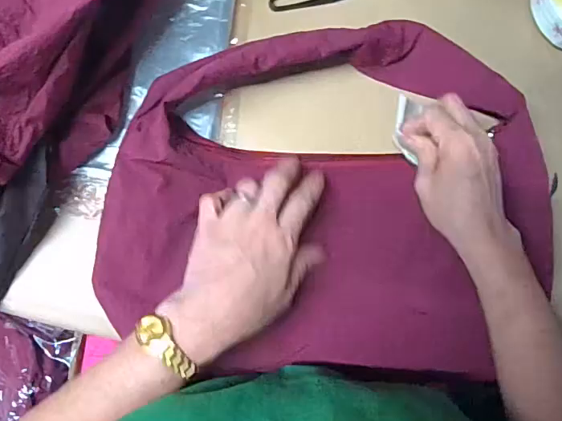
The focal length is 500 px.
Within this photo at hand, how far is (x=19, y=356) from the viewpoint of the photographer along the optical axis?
0.48 m

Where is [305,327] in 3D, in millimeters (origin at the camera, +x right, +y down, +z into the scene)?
(21, 94, 392)

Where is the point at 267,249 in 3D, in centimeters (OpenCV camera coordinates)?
(-0.9, 2.8, 35.2)

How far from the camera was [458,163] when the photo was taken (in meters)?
0.34

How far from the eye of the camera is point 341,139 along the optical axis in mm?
431

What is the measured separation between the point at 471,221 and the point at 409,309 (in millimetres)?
91

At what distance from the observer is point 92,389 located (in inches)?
12.04

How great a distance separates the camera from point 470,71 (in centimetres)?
42.6

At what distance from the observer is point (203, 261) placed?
0.35 metres

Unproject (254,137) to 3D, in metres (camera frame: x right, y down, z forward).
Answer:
(-0.022, -0.063, 0.428)

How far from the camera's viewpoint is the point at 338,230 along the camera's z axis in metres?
0.41

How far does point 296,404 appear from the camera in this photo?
27.7 cm

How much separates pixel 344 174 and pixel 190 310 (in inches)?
6.97

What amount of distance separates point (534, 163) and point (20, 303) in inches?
18.50

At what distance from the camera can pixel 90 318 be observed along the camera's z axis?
0.38 meters
